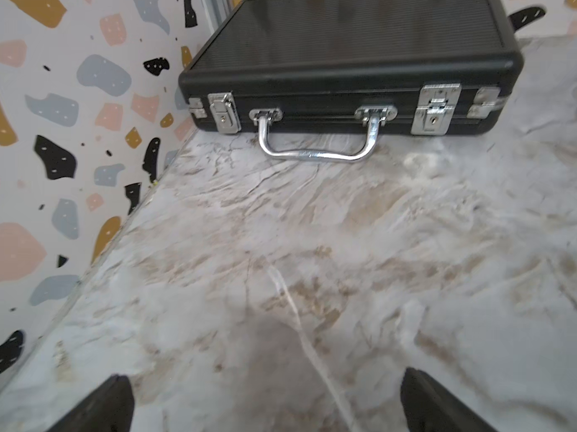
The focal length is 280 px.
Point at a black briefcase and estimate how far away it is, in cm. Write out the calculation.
Pixel: (348, 54)
Edges: (184, 99), (517, 43)
Apparent span = sqrt((517 - 184)**2 + (99 - 43)**2) = 338 px
Physical span ~ 28.6 cm
Distance from the camera = focal length * physical span / apparent span = 280 * 28.6 / 338 = 23.7 cm
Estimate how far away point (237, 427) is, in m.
0.158
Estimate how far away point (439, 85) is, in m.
0.218
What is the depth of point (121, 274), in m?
0.238
